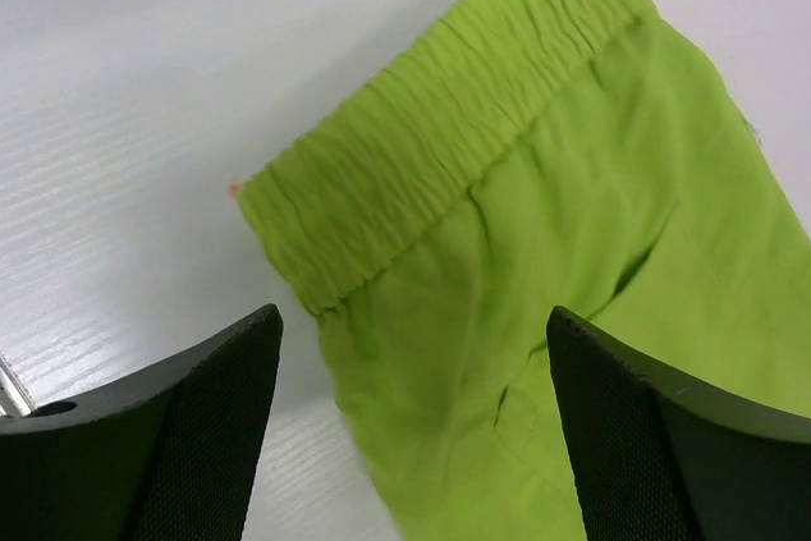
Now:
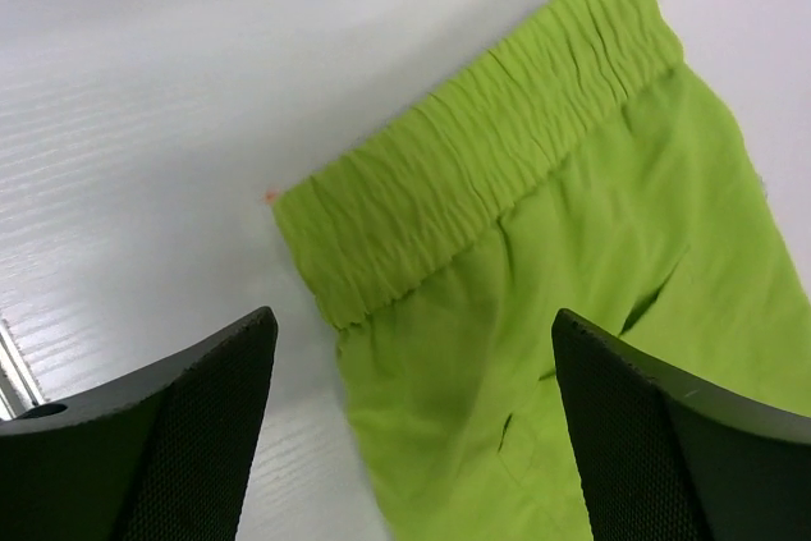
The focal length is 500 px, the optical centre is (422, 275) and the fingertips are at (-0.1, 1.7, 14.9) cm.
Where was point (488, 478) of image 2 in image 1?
[485, 454]
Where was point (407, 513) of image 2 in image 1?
[403, 494]
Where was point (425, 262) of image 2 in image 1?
[394, 240]
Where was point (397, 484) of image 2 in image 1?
[390, 465]
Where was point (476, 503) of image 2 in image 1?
[473, 480]
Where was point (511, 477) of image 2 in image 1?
[510, 452]
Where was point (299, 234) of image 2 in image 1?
[265, 224]
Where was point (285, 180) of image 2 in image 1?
[247, 172]
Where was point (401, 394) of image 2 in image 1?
[383, 375]
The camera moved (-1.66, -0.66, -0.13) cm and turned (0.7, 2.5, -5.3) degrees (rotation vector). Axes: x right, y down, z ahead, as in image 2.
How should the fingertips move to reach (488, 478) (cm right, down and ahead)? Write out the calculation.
Same point in image 1: (485, 454)
Lens distortion: small
With the camera's turn undone = (485, 454) rotated by (-0.7, -2.5, 5.3) degrees = (446, 464)
Disparity in x = 446 - 488 = -42 px
Pixels from centre = 446 - 422 = 24 px
Depth = (focal length · move right - pixels from centre · move ahead) / disparity = (500 · (-1.66) - 24 · (-0.13)) / (-42) = (-830 - (-3.12)) / (-42) = -826.88 / (-42) = 19.7 cm
Right of the camera ≈ 2.6 cm
Down from the camera ≈ 8.2 cm
Offset = (right, down, depth) - fingertips = (2.6, 8.2, 19.7) - (-0.1, 1.7, 14.9) = (2.7, 6.5, 4.8) cm
Is that point where the fingertips would close? no
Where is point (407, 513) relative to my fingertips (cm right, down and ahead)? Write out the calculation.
Same point in image 1: (403, 494)
Lens distortion: small
With the camera's turn undone = (403, 494) rotated by (-0.7, -2.5, 5.3) degrees = (360, 498)
Disparity in x = 360 - 407 = -47 px
Pixels from centre = 360 - 422 = -62 px
Depth = (focal length · move right - pixels from centre · move ahead) / disparity = (500 · (-1.66) - (-62) · (-0.13)) / (-47) = (-830 - 8.06) / (-47) = -838.06 / (-47) = 17.8 cm
Right of the camera ≈ -0.6 cm
Down from the camera ≈ 8.7 cm
Offset = (right, down, depth) - fingertips = (-0.6, 8.7, 17.8) - (-0.1, 1.7, 14.9) = (-0.5, 7.0, 2.9) cm
Is that point where the fingertips would close? no
